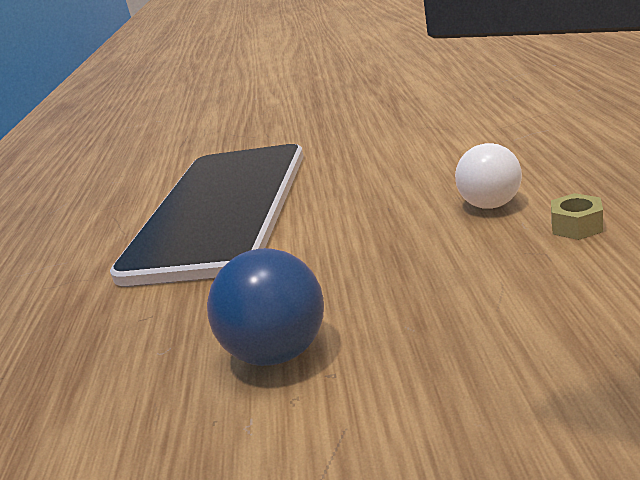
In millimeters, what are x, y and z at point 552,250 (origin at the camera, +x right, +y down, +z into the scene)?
(91, 4, 270)

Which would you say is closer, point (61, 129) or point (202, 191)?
point (202, 191)

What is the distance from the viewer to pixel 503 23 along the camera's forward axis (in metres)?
0.133

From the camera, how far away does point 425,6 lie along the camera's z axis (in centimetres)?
14.1

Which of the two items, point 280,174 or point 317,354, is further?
point 280,174

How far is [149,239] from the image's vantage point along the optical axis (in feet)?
1.089

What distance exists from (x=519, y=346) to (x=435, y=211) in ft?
0.356

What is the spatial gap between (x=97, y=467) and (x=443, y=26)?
0.162 m

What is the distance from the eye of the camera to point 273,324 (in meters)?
0.216

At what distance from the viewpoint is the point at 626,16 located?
0.391ft

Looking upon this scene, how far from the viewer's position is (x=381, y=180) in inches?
14.30

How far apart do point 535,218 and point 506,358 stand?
0.316 ft

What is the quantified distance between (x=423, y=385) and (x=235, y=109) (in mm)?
374

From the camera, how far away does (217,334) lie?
225 mm

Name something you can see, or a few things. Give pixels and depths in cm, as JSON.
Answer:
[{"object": "ball", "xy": [488, 176], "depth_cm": 29.4}]

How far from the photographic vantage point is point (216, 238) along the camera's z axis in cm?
31.9

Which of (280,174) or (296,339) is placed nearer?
(296,339)

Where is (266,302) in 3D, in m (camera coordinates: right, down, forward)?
(-0.017, 0.020, 0.215)
